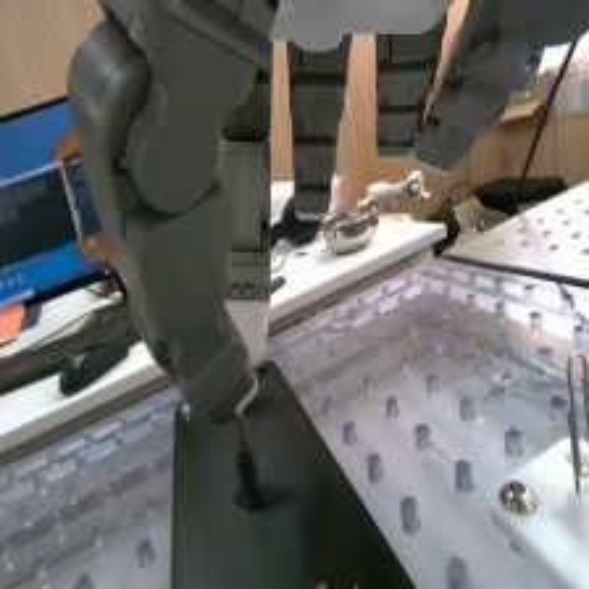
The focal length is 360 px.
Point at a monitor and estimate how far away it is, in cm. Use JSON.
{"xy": [51, 243], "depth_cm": 82.8}
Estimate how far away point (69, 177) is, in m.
0.827
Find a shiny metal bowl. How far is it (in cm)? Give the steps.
Position in the image: (345, 232)
Endpoints: (324, 238), (376, 222)
Apparent span = √((376 − 324)² + (238 − 222)²) = 54 px
True span ≈ 11.0 cm
Distance = focal length × true span / apparent span = 360 × 11.0 / 54 = 73.3 cm
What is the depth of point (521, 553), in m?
0.106
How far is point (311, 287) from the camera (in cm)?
61.1
